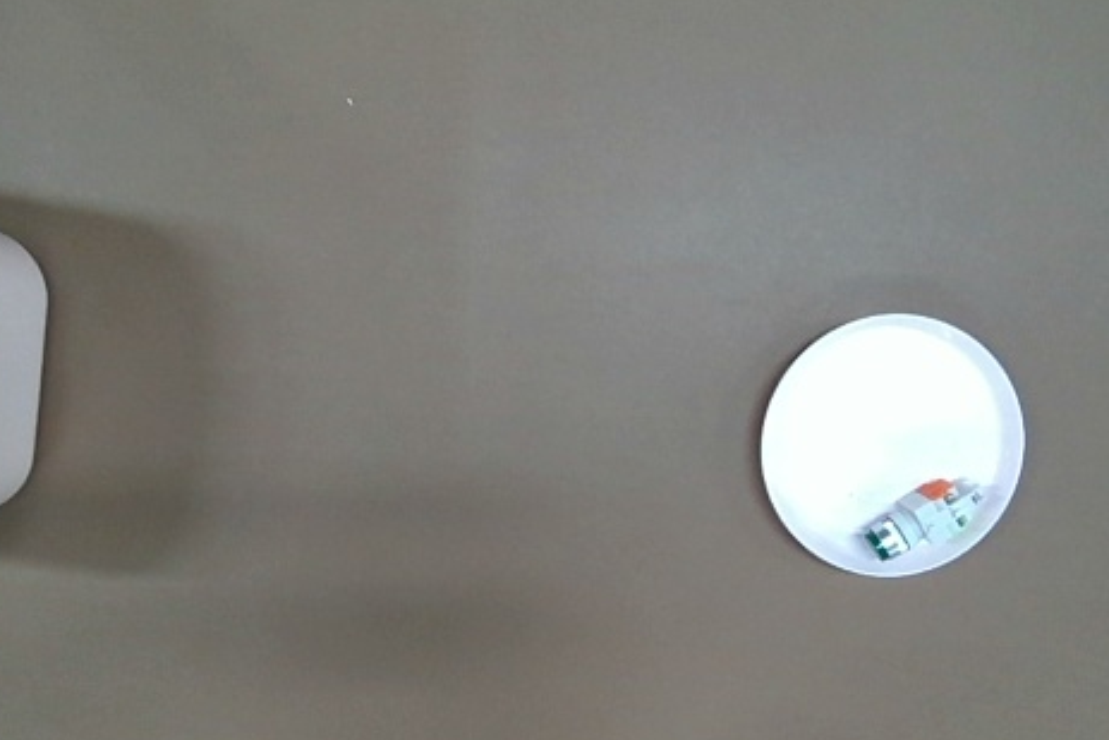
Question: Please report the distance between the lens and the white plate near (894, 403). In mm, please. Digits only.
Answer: 652

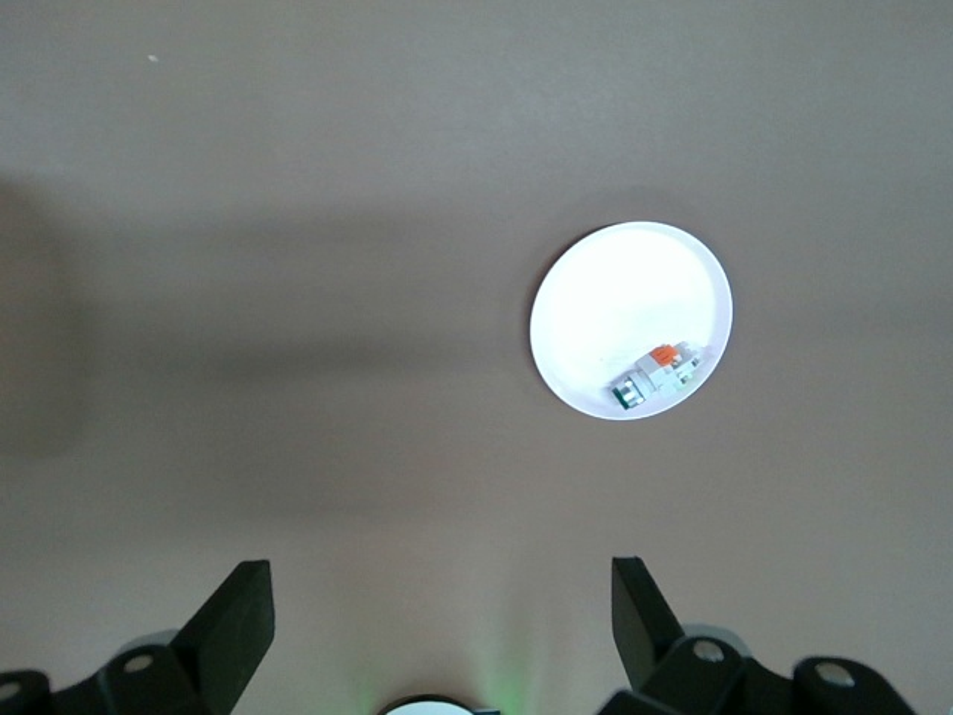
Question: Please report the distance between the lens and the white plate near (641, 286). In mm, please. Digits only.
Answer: 518

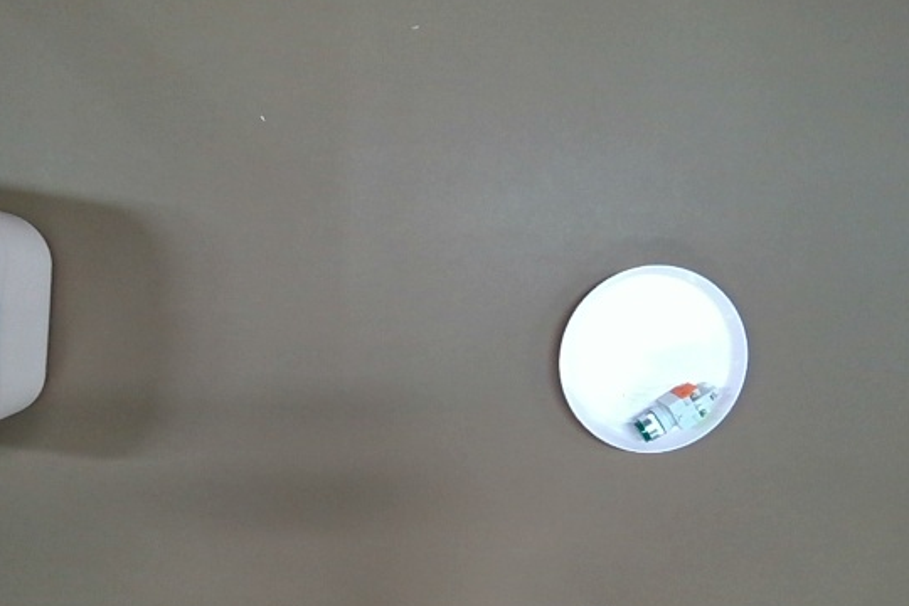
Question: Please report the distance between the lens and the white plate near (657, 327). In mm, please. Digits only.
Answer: 641

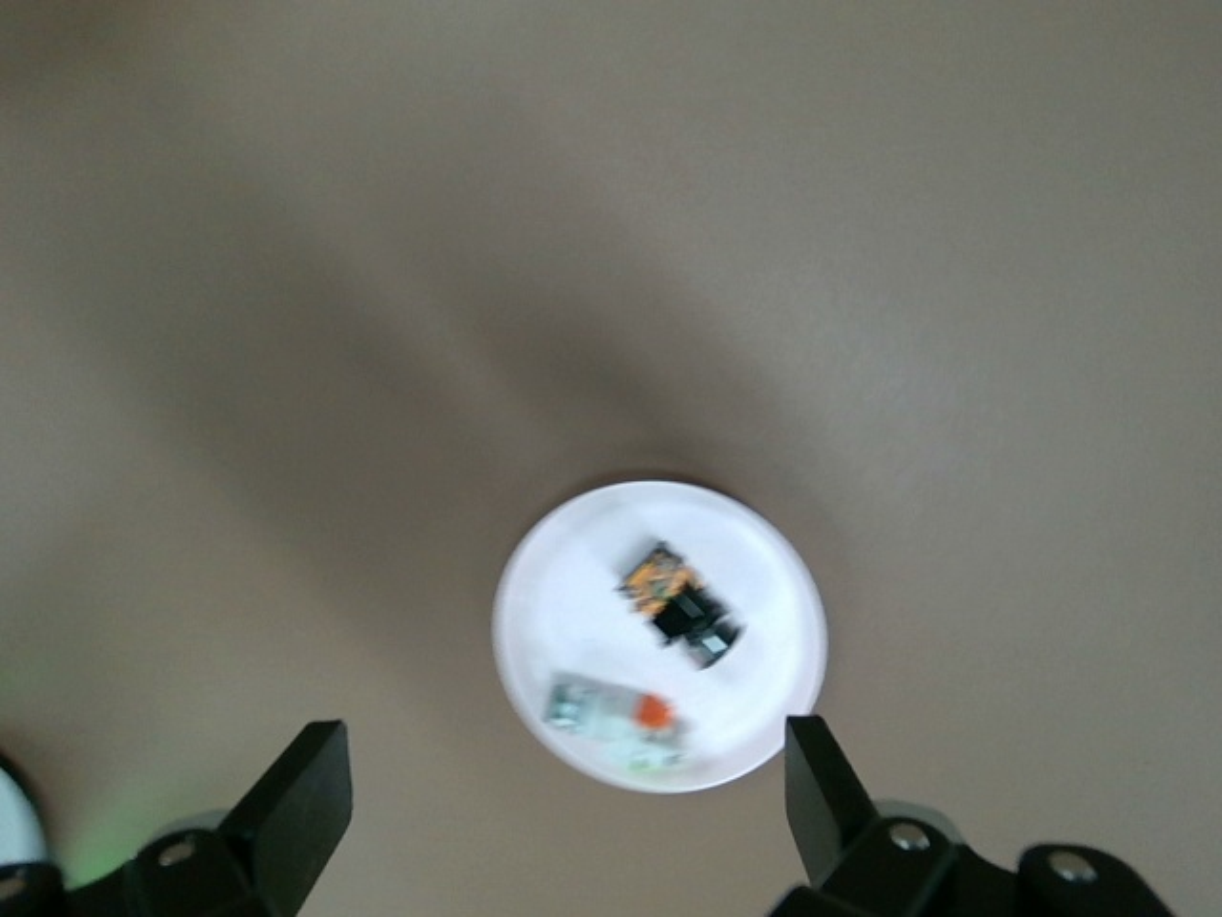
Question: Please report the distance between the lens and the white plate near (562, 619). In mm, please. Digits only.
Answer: 440

